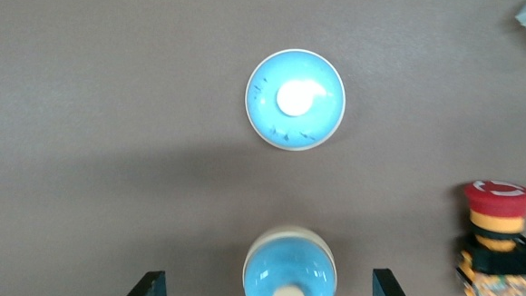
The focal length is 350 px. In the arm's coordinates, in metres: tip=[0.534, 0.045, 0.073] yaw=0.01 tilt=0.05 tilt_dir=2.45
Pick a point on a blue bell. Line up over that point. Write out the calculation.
Blue bell: pixel (291, 279)
Where the gripper would land: (277, 236)
Error right in the picture: about 0.010 m
Error up in the picture: about -0.017 m
Picture right, in the arm's axes = (cos(yaw), sin(yaw)) = (cos(0.01), sin(0.01)) = (1.000, 0.010)
Picture up, in the arm's axes = (-sin(yaw), cos(yaw)) = (-0.010, 1.000)
Move = error right * picture right + error up * picture up = 0.010 * (1.000, 0.010) + (-0.017) * (-0.010, 1.000) = (0.010, -0.017) m
Goal = tip + move = (0.534, 0.045) + (0.010, -0.017) = (0.544, 0.028) m
Length of the move = sqrt(0.010^2 + (-0.017)^2) = 0.01972 m
Lined up before the move (within 0.02 m)? 0.01972 < 0.02, so yes
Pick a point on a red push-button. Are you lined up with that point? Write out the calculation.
Red push-button: pixel (497, 242)
Where the gripper would land: (277, 236)
Error right in the picture: about 0.132 m
Error up in the picture: about -0.002 m
Picture right, in the arm's axes = (cos(yaw), sin(yaw)) = (cos(0.01), sin(0.01)) = (1.000, 0.010)
Picture up, in the arm's axes = (-sin(yaw), cos(yaw)) = (-0.010, 1.000)
Move = error right * picture right + error up * picture up = 0.132 * (1.000, 0.010) + (-0.002) * (-0.010, 1.000) = (0.132, -0.001) m
Goal = tip + move = (0.534, 0.045) + (0.132, -0.001) = (0.666, 0.044) m
Length of the move = sqrt(0.132^2 + (-0.001)^2) = 0.132 m
Lined up (within 0.02 m)? 0.132 >= 0.02, so no
